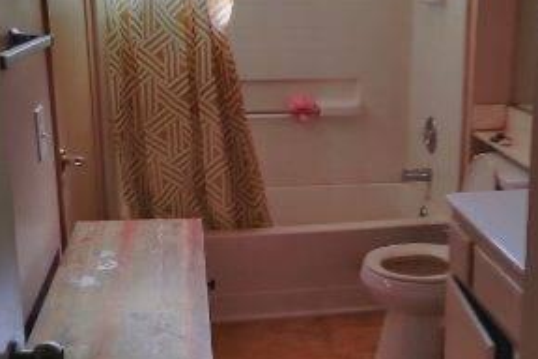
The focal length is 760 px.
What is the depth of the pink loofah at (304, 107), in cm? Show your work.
Opposite edges: (288, 109), (321, 109)
Real size ≈ 16.9 cm
Size in pixels = 321 - 288 = 33 px
Distance = focal length · real size / size in pixels = 760 · 16.9 / 33 = 389.2 cm
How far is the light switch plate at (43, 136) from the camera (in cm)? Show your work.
Opposite edges: (40, 103), (45, 161)
Real size ≈ 14.9 cm
Size in pixels = √((45 - 40)² + (161 - 103)²) = 58 px
Distance = focal length · real size / size in pixels = 760 · 14.9 / 58 = 195.2 cm
